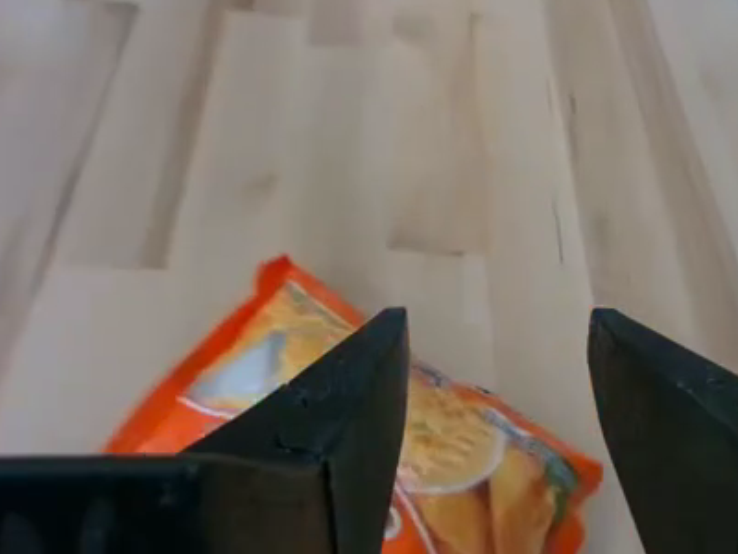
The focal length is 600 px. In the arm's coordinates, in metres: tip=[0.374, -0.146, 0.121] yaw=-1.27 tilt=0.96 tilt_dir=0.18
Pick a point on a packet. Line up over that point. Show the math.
Packet: pixel (441, 444)
Going straight down, the gripper lands at: (434, 451)
Gap right in the picture ≈ 0.002 m
Gap up in the picture ≈ 0.003 m
Picture right, in the arm's axes = (cos(yaw), sin(yaw)) = (cos(-1.27), sin(-1.27)) = (0.296, -0.955)
Picture up, in the arm's axes = (-sin(yaw), cos(yaw)) = (0.955, 0.296)
Move = gap right × picture right + gap up × picture up = 0.002 × (0.296, -0.955) + 0.003 × (0.955, 0.296) = (0.003, -0.001) m
Target = tip + move = (0.374, -0.146) + (0.003, -0.001) = (0.377, -0.147) m
Length of the move = √(0.003² + (-0.001)²) = 0.003 m
Lined up before the move (within 0.02 m)? 0.003 < 0.02, so yes
